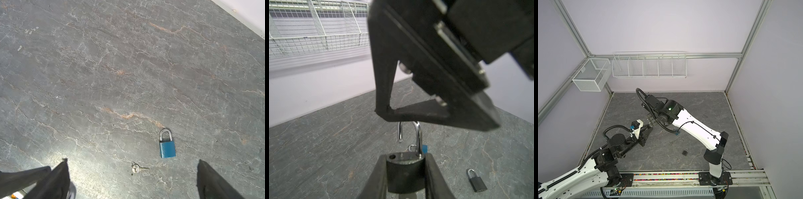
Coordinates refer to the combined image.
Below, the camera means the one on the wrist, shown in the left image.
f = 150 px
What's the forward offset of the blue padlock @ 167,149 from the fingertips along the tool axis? 7.8 inches
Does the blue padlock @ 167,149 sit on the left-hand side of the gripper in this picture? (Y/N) N
